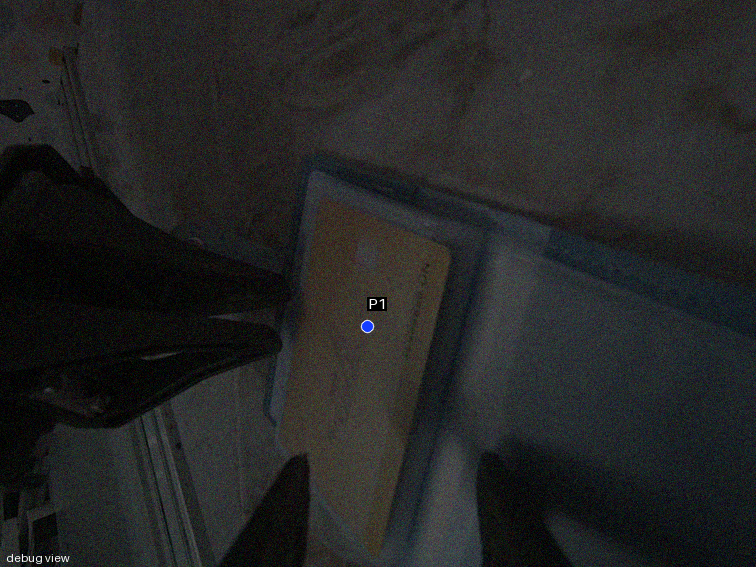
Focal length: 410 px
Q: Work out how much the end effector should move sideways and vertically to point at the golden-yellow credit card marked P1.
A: Translate 6 mm to the left and 15 mm up.
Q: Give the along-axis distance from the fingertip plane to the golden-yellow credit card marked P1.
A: I'd say 33 mm.
